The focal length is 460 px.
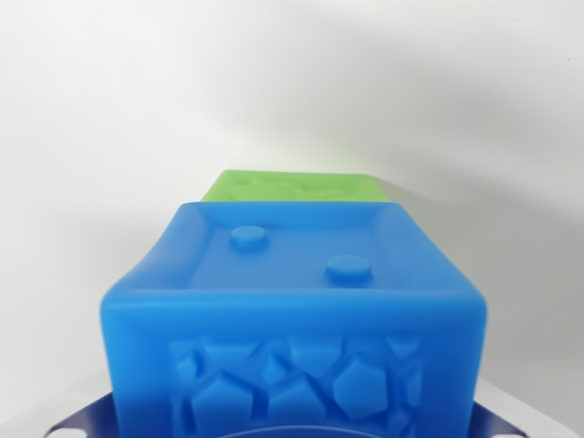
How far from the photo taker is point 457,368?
2.93 inches

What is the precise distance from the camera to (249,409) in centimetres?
7.4

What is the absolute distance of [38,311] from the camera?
18.1 centimetres

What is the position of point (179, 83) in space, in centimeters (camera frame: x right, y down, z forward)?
(-4.0, -4.6, 15.6)

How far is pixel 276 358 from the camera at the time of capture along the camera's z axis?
72 mm

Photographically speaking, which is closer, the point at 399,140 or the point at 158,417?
the point at 158,417

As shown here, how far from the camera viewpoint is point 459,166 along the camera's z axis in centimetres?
16.3

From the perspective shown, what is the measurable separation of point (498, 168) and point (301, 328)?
0.121m

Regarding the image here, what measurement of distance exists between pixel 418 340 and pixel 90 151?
13.6 centimetres

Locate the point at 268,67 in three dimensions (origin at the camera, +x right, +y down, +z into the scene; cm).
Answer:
(-1.0, -5.1, 15.4)

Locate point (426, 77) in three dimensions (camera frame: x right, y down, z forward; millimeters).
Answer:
(42, -48, 154)

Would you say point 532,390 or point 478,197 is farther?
point 532,390

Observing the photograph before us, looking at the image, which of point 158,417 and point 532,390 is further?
point 532,390

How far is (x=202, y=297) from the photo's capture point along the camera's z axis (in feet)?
0.228

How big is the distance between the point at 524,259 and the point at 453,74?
73 mm

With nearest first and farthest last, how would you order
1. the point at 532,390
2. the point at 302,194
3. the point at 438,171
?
the point at 302,194, the point at 438,171, the point at 532,390

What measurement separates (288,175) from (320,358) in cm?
9.6

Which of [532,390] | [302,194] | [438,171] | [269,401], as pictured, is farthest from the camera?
[532,390]

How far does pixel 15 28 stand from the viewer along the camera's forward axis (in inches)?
5.96

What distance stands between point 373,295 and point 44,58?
14.3 centimetres

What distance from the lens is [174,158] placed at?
0.536ft

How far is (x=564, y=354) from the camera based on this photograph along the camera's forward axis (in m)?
0.183
